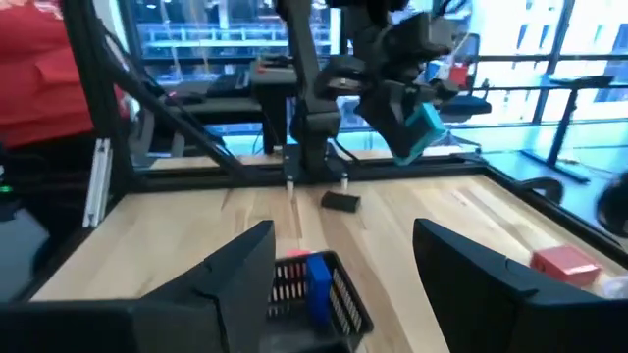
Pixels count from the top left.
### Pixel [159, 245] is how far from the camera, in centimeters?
44.1

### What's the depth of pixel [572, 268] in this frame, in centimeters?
36.4

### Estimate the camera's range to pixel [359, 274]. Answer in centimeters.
39.2

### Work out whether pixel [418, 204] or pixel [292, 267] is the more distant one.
pixel [418, 204]

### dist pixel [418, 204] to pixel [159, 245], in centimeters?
41.4

